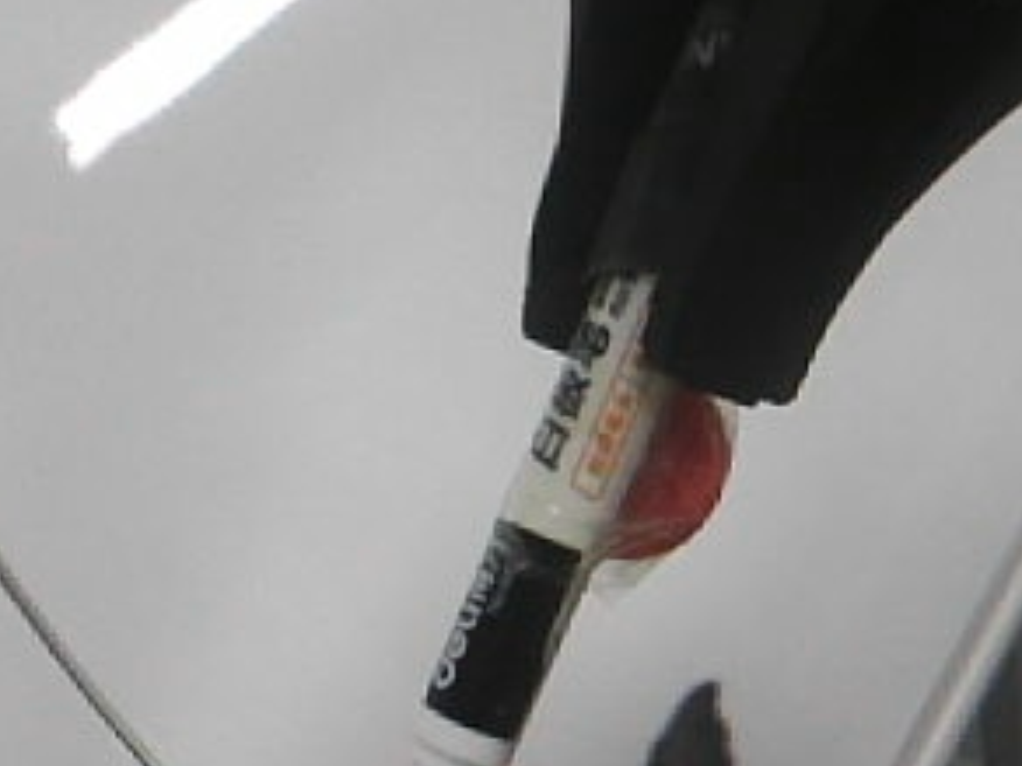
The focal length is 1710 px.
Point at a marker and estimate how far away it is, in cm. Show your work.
Position in the image: (607, 400)
Opposite edges: (500, 516), (600, 559)
Size in pixels = √((600 − 500)² + (559 − 516)²) = 109 px
Real size ≈ 1.5 cm
Depth = focal length × real size ÷ size in pixels = 1710 × 1.5 ÷ 109 = 23.5 cm
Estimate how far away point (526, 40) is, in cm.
47.7
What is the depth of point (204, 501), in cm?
40.5
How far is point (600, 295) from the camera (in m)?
0.231
